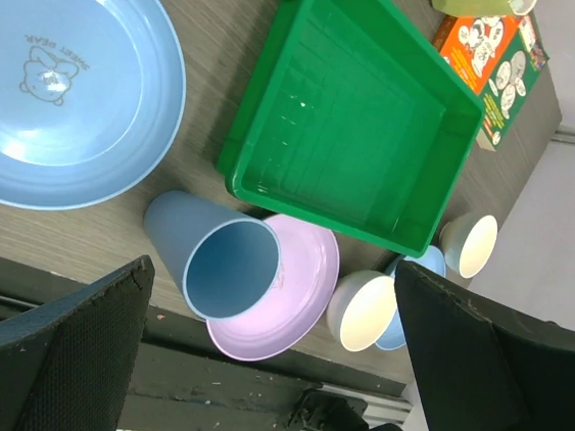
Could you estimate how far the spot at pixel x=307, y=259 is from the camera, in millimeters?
537 mm
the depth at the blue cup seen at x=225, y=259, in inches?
14.7 in
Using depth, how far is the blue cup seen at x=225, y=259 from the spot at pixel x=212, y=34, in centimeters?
21.1 cm
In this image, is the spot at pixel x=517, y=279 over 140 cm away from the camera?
no
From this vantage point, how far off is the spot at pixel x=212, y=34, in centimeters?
37.2 cm
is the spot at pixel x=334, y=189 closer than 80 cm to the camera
yes
